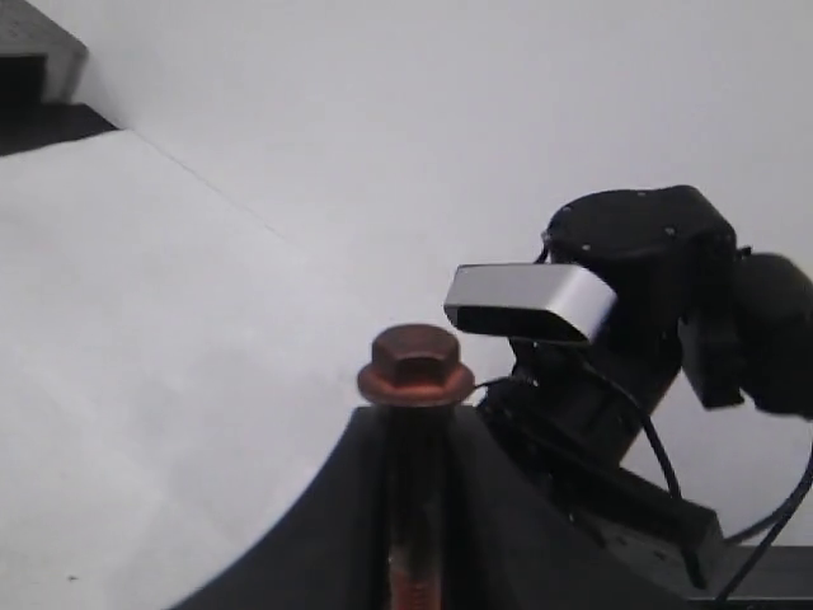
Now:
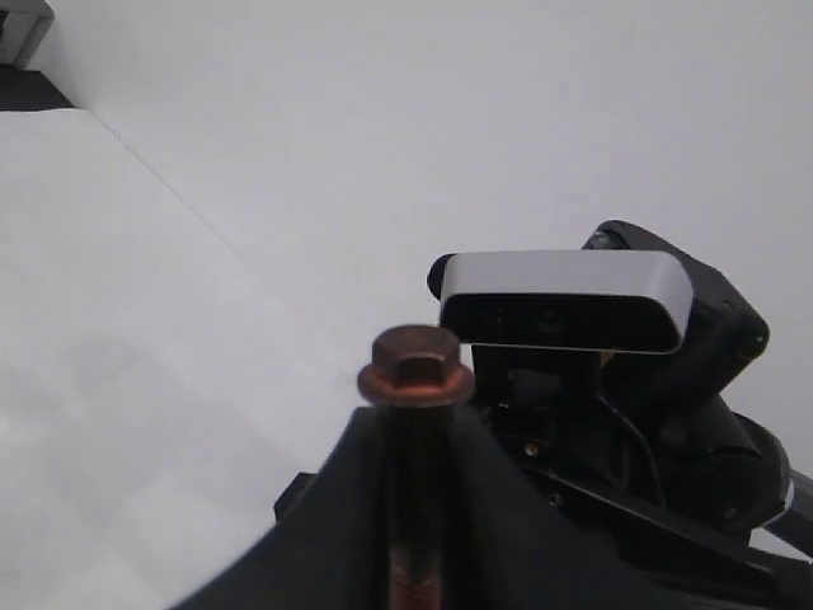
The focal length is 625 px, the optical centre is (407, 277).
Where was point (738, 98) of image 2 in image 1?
out of view
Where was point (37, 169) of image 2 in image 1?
[94, 191]
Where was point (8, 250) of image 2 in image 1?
[79, 265]
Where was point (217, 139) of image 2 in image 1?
[247, 133]
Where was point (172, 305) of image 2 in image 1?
[231, 292]
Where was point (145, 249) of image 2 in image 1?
[200, 246]
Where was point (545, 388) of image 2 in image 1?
moved
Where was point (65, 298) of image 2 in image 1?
[135, 298]
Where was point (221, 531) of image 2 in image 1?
hidden
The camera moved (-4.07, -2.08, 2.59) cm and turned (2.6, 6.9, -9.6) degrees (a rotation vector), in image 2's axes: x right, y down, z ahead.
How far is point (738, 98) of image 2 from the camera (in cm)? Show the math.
Same point in image 1: out of view, so can't triangulate
Depth ≈ 55.4 cm
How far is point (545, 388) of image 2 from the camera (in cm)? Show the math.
Same point in image 1: it moved, so can't triangulate
Depth ≈ 22.3 cm
